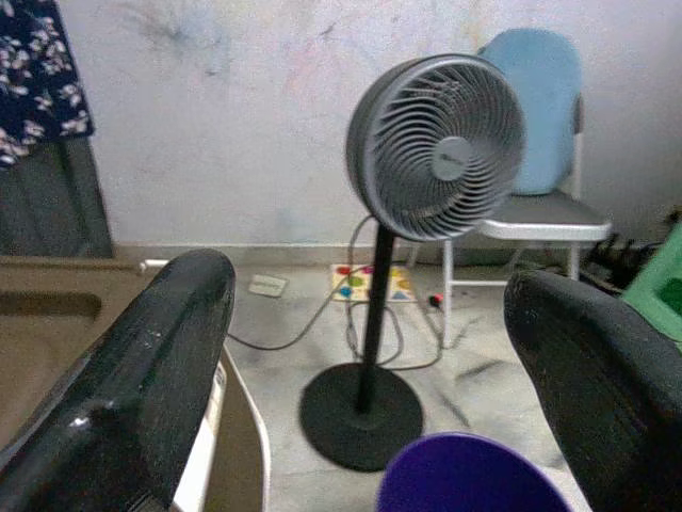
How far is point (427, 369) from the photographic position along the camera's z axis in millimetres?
1108

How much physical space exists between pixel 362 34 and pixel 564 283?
1.22m

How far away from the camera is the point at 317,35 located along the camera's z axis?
3.724 ft

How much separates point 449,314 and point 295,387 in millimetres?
456

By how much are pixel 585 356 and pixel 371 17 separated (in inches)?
48.96

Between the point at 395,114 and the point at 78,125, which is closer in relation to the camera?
the point at 395,114

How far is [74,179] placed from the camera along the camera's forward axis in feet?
3.60

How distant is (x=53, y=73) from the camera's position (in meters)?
0.85

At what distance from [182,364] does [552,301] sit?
68mm

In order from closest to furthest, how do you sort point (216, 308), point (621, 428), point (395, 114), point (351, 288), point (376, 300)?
point (621, 428), point (216, 308), point (395, 114), point (376, 300), point (351, 288)

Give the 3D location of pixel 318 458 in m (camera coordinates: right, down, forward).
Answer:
(-0.049, 0.420, 0.891)

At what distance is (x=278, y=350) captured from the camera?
1123 mm

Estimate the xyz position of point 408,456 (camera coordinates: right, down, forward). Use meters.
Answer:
(0.095, 0.283, 0.607)

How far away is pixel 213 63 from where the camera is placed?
112.8 centimetres

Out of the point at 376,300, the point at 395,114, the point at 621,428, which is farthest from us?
the point at 376,300

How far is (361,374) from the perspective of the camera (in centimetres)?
91.7

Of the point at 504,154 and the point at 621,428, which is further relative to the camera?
the point at 504,154

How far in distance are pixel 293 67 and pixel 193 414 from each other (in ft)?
3.98

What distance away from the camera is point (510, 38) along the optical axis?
45.33 inches

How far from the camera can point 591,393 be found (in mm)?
70

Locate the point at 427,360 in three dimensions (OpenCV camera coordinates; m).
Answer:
(0.227, 0.276, 1.136)

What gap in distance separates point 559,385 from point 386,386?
3.261 ft

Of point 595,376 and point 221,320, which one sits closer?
point 595,376
